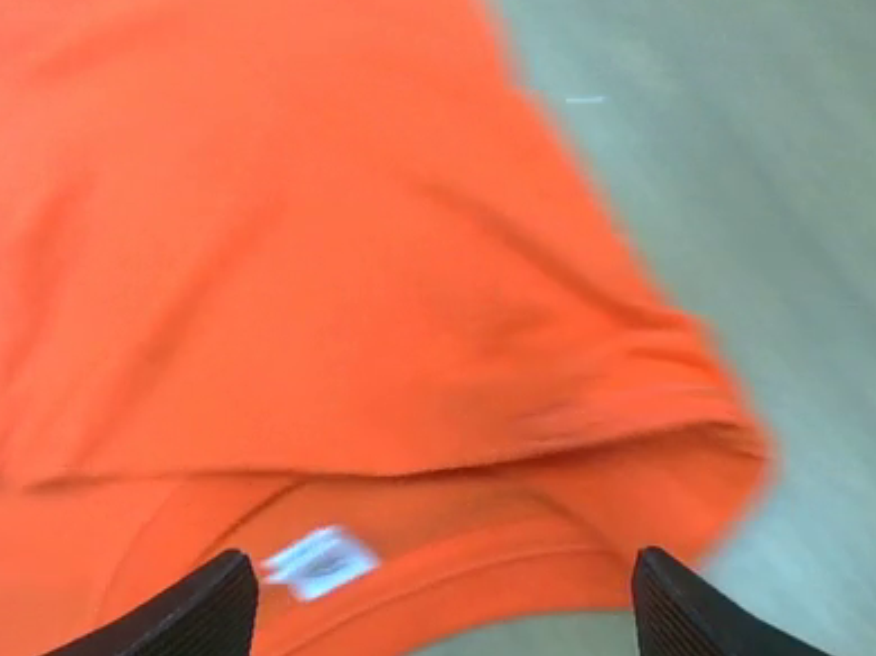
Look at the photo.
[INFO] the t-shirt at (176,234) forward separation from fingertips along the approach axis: 0.146 m
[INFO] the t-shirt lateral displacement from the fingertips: 0.085 m left
